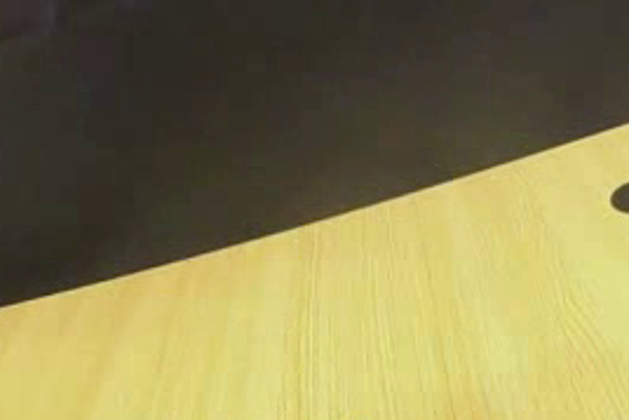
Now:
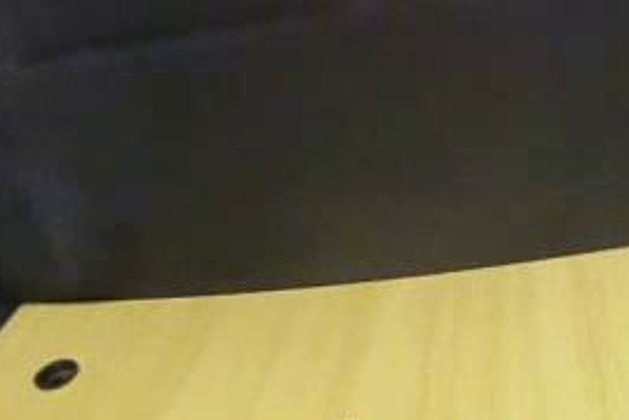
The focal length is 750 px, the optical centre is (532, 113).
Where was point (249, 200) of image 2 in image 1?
[14, 212]
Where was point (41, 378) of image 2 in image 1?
out of view
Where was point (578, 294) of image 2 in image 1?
[295, 259]
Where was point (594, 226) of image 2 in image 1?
[305, 195]
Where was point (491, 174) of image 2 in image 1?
[196, 160]
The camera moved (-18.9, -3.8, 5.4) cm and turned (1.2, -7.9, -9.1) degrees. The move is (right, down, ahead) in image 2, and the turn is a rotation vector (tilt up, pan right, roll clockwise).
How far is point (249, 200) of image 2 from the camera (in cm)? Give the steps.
In image 1: (14, 212)
Lens distortion: too large to triangulate
Depth by eye ≈ 62.2 cm
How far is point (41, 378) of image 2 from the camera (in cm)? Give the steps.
In image 1: out of view, so can't triangulate
Depth by eye ≈ 56.4 cm
